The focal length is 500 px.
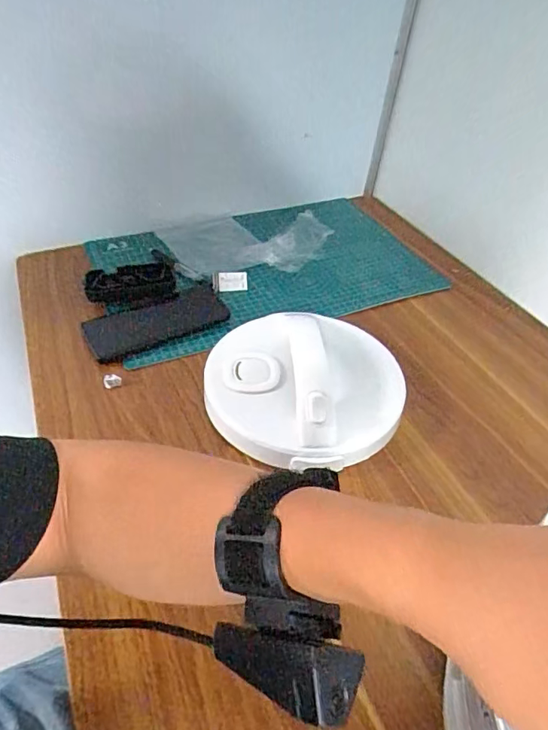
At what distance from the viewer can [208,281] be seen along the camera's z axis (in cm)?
67.1

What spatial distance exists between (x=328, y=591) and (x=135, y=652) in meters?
0.21

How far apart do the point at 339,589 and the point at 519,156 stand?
42.99 inches

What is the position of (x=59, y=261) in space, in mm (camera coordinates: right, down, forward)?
(-285, -137, 665)

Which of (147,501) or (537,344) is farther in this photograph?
(537,344)

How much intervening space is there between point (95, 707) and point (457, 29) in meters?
0.99

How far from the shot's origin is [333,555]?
19.1cm

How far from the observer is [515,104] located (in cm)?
99.5

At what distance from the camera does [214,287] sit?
65.5 cm

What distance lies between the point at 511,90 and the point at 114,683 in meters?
1.13

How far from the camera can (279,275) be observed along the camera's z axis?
0.69m

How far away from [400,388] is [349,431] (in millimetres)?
74

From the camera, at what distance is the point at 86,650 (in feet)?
1.11

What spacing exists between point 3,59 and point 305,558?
54.1 cm

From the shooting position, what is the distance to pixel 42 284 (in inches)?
25.43

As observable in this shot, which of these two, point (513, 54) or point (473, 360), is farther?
point (513, 54)

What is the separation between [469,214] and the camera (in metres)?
1.25

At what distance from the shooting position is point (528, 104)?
3.209 ft

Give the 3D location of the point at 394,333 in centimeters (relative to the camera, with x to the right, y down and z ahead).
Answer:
(14.6, -3.9, 61.1)

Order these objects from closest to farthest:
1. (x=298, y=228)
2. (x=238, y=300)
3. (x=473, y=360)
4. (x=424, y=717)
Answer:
(x=424, y=717) → (x=473, y=360) → (x=238, y=300) → (x=298, y=228)

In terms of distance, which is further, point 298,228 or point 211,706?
point 298,228

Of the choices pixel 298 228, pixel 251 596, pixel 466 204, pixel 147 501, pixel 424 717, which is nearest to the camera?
pixel 251 596

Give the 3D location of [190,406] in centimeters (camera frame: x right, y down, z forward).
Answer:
(-8.3, 4.2, 49.9)
